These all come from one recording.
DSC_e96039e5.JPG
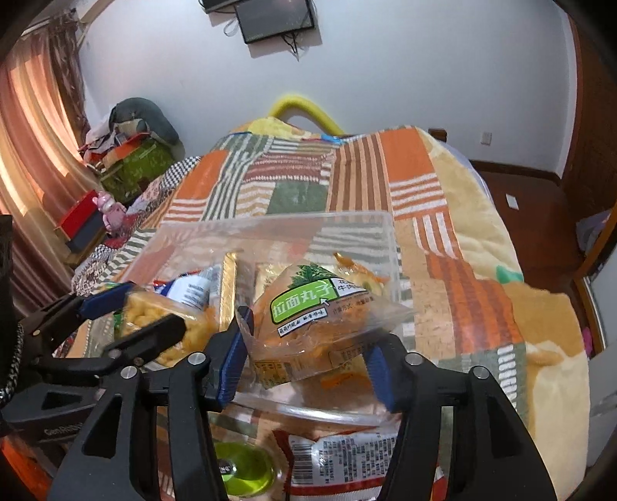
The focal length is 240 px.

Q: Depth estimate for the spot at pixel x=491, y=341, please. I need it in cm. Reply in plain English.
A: The estimated depth of the spot at pixel x=491, y=341 from the camera is 13.8 cm.
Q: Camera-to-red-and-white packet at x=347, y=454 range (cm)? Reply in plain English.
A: The range from the camera to the red-and-white packet at x=347, y=454 is 10.4 cm.
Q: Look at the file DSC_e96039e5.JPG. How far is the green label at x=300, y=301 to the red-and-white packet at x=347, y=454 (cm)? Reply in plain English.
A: The green label at x=300, y=301 and the red-and-white packet at x=347, y=454 are 10.5 cm apart.
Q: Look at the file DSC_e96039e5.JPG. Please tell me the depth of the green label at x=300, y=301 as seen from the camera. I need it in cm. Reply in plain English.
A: The green label at x=300, y=301 appears at a camera distance of 9.5 cm.
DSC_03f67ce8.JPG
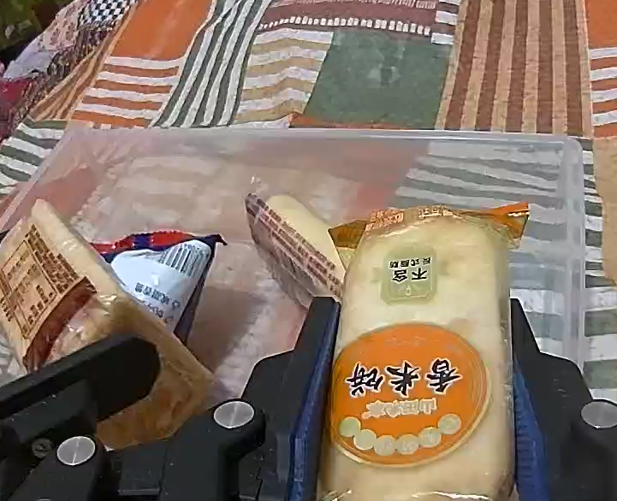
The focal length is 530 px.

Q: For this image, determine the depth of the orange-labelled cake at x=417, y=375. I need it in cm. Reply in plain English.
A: From where the picture was taken, the orange-labelled cake at x=417, y=375 is about 9.4 cm away.
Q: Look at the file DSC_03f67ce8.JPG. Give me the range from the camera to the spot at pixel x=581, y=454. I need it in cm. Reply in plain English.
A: The spot at pixel x=581, y=454 is at a depth of 6.9 cm.
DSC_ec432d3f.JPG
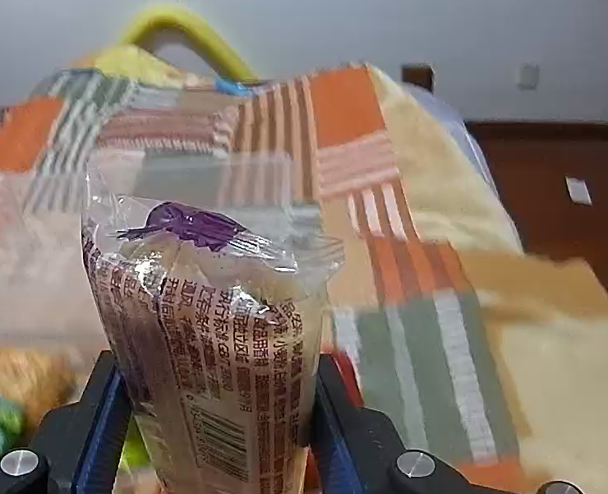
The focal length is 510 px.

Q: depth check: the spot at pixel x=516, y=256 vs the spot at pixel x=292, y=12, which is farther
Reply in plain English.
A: Of the two, the spot at pixel x=516, y=256 and the spot at pixel x=292, y=12, the farther is the spot at pixel x=292, y=12.
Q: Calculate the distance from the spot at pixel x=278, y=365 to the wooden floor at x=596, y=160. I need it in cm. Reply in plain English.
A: Measured in 3D, the distance from the spot at pixel x=278, y=365 to the wooden floor at x=596, y=160 is 199.9 cm.
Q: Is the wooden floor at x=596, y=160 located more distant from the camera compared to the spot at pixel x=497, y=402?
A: yes
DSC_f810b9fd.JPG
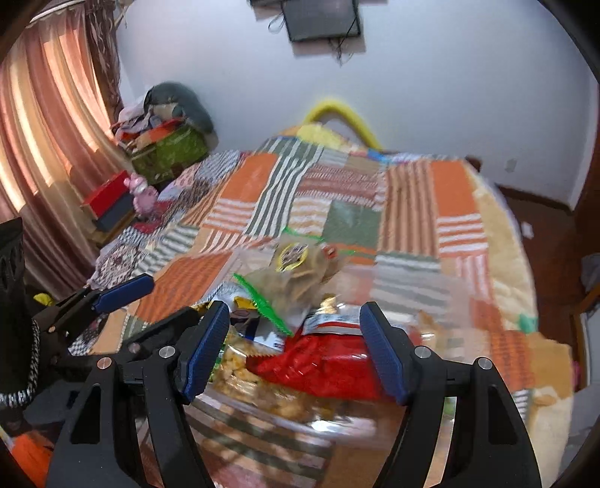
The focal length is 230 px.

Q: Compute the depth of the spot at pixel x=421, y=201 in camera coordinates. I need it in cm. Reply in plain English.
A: The spot at pixel x=421, y=201 sits 45.3 cm from the camera.
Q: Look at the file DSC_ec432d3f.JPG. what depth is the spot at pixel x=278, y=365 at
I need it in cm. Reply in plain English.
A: The depth of the spot at pixel x=278, y=365 is 8.4 cm.
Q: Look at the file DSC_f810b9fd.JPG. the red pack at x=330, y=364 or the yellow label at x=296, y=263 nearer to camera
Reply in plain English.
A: When the red pack at x=330, y=364 and the yellow label at x=296, y=263 are compared by distance to the camera, the closer is the red pack.
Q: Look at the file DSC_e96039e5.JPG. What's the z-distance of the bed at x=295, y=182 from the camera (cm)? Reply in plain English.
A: The bed at x=295, y=182 sits 47.3 cm from the camera.
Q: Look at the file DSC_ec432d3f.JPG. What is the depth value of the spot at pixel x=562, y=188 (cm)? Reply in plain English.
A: Along the camera's viewing axis, the spot at pixel x=562, y=188 is 154.5 cm out.
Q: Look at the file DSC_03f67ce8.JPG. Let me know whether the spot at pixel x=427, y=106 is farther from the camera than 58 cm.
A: no
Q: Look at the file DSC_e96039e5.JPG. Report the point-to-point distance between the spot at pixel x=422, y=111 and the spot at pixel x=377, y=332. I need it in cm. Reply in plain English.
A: The Euclidean distance from the spot at pixel x=422, y=111 to the spot at pixel x=377, y=332 measures 152.1 cm.
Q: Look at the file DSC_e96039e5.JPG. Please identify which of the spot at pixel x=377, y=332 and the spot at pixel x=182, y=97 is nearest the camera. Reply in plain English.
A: Checking the spot at pixel x=377, y=332 against the spot at pixel x=182, y=97, the one with less depth is the spot at pixel x=377, y=332.
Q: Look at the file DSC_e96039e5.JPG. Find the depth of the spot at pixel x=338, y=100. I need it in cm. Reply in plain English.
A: The spot at pixel x=338, y=100 has a depth from the camera of 116.6 cm.
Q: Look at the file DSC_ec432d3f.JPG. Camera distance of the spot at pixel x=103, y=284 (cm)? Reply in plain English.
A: The camera's distance to the spot at pixel x=103, y=284 comes out to 8.8 cm.
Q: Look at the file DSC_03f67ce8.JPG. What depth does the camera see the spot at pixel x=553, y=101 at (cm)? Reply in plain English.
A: The estimated depth of the spot at pixel x=553, y=101 from the camera is 37.3 cm.
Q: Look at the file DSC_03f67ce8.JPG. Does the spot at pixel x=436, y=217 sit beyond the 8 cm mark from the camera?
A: yes
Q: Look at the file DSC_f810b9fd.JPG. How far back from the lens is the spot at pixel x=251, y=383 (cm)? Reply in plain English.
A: The distance between the lens and the spot at pixel x=251, y=383 is 14.9 cm.
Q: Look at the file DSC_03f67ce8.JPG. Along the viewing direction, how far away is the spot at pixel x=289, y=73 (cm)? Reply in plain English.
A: In camera coordinates, the spot at pixel x=289, y=73 has a depth of 45.2 cm.
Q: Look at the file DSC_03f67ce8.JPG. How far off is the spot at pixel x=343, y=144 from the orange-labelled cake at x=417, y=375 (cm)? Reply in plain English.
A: Measured point to point, the orange-labelled cake at x=417, y=375 and the spot at pixel x=343, y=144 are 28.7 cm apart.
